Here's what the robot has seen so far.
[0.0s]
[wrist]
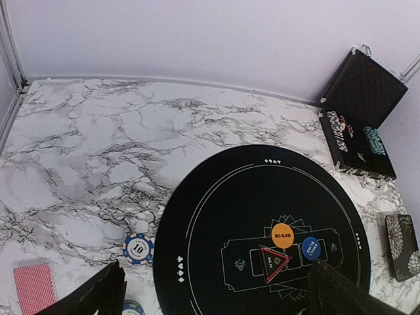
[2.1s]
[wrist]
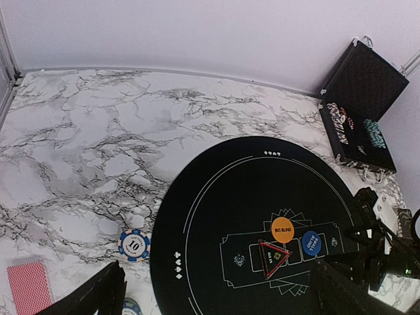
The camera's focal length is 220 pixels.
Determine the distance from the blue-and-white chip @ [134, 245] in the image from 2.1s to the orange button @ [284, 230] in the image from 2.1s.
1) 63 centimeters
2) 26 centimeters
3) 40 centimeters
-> 2) 26 centimeters
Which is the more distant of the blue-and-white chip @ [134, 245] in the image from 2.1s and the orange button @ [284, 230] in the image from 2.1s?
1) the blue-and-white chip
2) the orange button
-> 2) the orange button
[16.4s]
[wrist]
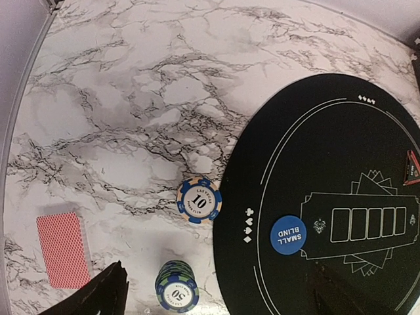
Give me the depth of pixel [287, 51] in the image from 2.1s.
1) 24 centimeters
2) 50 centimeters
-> 2) 50 centimeters
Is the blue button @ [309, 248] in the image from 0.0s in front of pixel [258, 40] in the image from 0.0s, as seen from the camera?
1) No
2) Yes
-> 2) Yes
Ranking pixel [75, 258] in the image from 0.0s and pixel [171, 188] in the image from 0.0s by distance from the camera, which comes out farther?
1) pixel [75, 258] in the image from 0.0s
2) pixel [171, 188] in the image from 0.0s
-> 2) pixel [171, 188] in the image from 0.0s
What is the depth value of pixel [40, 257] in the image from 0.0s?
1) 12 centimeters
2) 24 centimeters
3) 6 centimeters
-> 2) 24 centimeters
